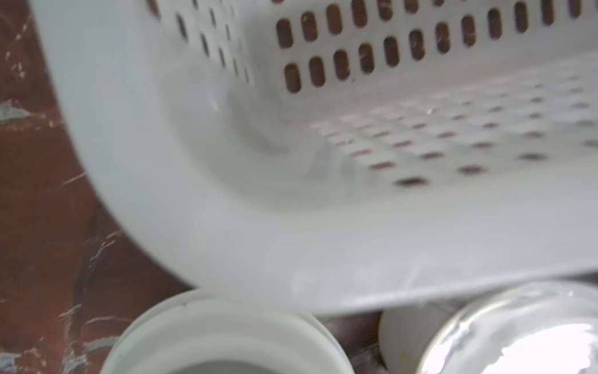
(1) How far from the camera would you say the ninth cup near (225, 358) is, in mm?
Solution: Approximately 85 millimetres.
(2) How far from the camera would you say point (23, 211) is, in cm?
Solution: Depth: 14.7 centimetres.
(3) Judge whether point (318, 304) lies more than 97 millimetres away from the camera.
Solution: no
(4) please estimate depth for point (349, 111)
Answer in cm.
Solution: Close to 15.8 centimetres.
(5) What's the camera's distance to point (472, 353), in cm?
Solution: Roughly 11.4 centimetres from the viewpoint.
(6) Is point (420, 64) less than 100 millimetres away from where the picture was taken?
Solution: no
